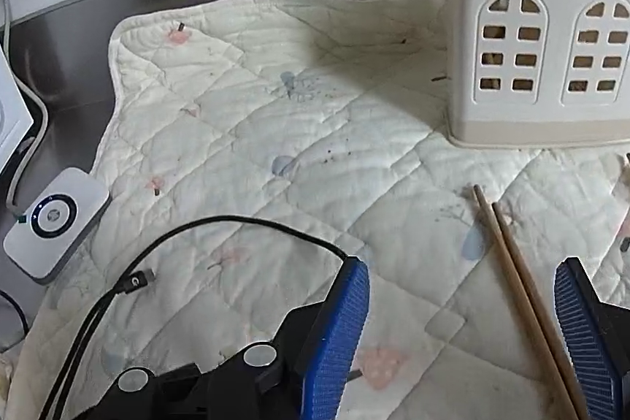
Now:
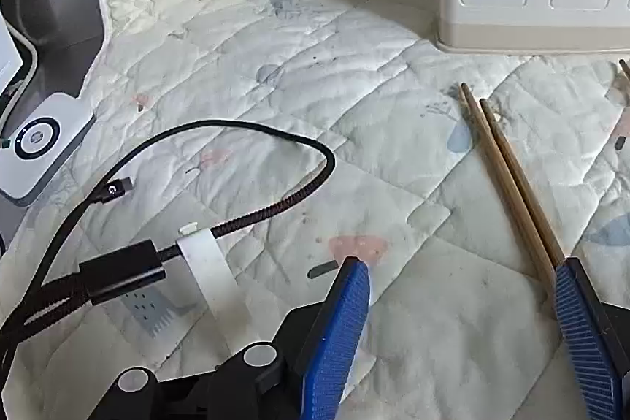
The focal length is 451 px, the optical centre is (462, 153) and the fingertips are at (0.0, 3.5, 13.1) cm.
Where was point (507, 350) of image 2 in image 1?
out of view
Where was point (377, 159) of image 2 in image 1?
[395, 266]
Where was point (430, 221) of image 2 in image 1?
[446, 330]
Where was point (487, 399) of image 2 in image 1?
out of view
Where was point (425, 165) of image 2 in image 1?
[441, 273]
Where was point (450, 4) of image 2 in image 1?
[462, 103]
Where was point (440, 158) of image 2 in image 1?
[455, 265]
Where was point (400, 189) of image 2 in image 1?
[417, 298]
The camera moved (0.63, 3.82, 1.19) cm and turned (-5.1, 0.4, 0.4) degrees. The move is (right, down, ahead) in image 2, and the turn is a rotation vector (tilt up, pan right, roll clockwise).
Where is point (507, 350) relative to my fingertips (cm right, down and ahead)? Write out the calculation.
Match in image 1: out of view, so can't triangulate
Depth by eye ≈ 16.9 cm
Right of the camera ≈ 1.8 cm
Down from the camera ≈ 7.9 cm
Offset = (right, down, depth) - fingertips = (1.8, 7.9, 16.9) - (0.0, 3.5, 13.1) = (1.8, 4.4, 3.8) cm
Between the fingers? no
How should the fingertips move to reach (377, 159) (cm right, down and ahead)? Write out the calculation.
Match in image 1: (395, 266)
Lens distortion: small
Without the rotation = (395, 266) rotated by (5.1, -0.4, -0.4) degrees = (394, 225)
Disparity in y = 225 - 159 = 66 px
Pixels from centre = 225 - 153 = 72 px
Depth = (focal length * move down - pixels from centre * move ahead) / disparity = (451 * 3.82 - 72 * 1.19) / 66 = (1722.82 - 85.68) / 66 = 1637.14 / 66 = 24.8 cm
Right of the camera = (x - centre x) * depth / focal length = (377 - 462) * 24.8 / 451 = -4.7 cm
Down from the camera = (y - centre y) * depth / focal length = (159 - 153) * 24.8 / 451 = 0.3 cm
Offset = (right, down, depth) - fingertips = (-4.7, 0.3, 24.8) - (0.0, 3.5, 13.1) = (-4.7, -3.2, 11.7) cm
Between the fingers? no
